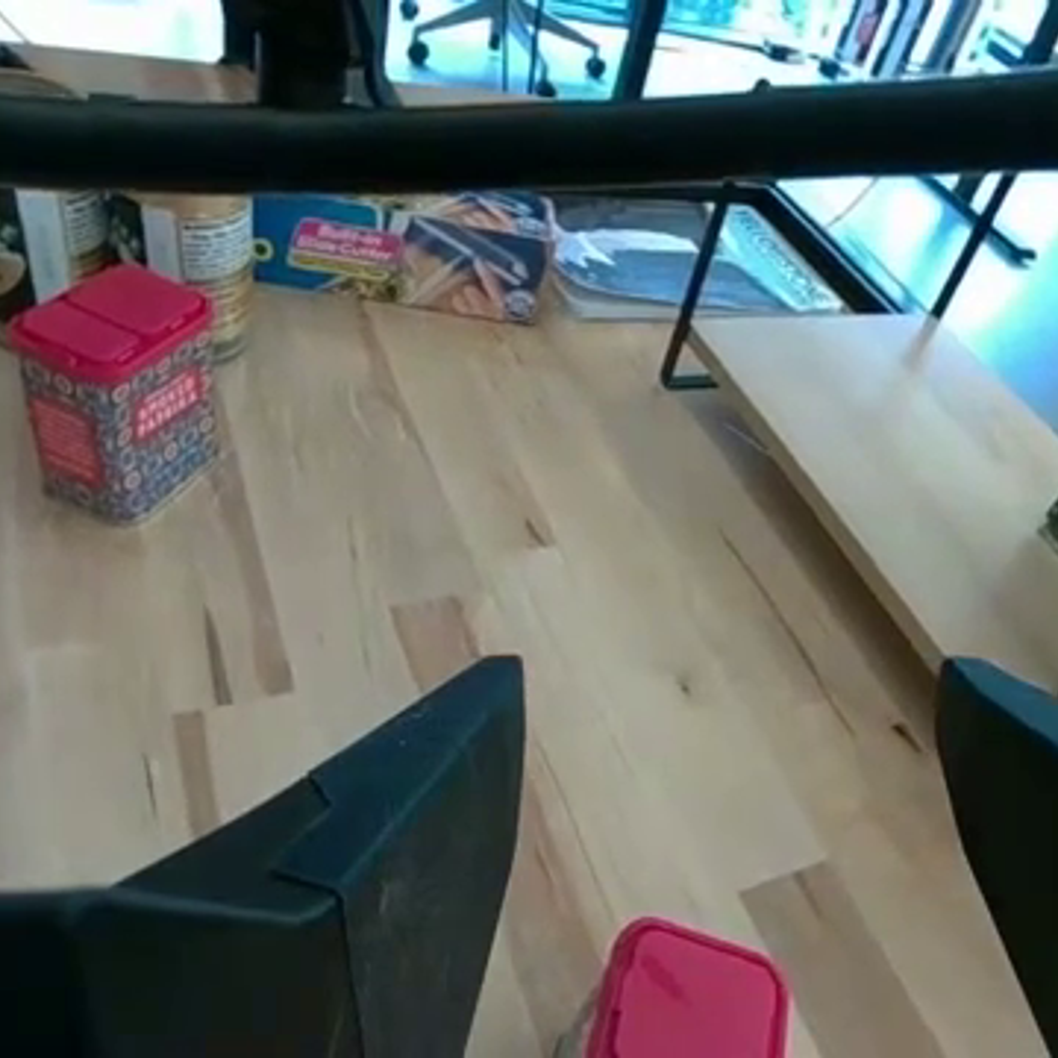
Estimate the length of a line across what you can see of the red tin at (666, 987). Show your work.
True span: about 5.0 cm
Endpoints: (595, 987), (789, 987)
Span in the image = 789 - 595 = 194 px
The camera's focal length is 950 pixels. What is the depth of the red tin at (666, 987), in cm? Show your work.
Depth = focal length * true span / span in the image = 950 * 5.0 / 194 = 24.5 cm
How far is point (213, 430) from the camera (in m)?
0.422
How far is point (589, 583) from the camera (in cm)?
44.1
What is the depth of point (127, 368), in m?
0.348
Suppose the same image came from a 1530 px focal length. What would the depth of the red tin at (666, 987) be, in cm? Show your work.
Depth = focal length * true span / span in the image = 1530 * 5.0 / 194 = 39.4 cm
